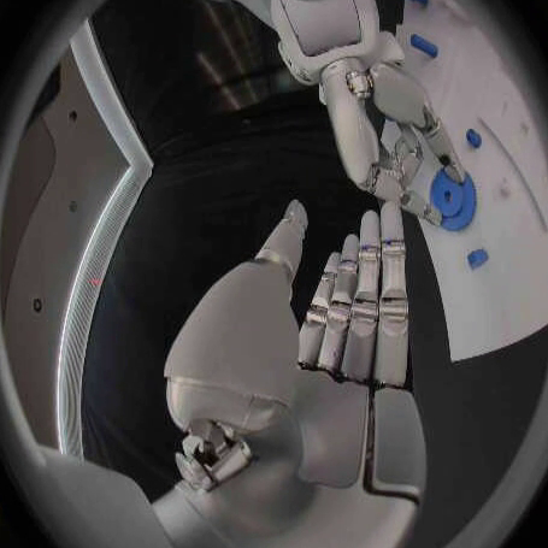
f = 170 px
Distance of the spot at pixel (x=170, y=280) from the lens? 0.740 m or so.
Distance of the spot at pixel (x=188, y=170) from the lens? 1.066 m or so.
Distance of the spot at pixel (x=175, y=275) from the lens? 0.745 m or so.
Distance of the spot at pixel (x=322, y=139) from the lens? 0.974 m or so.
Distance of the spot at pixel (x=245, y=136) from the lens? 1.112 m or so.
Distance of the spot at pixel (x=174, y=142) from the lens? 1.087 m or so.
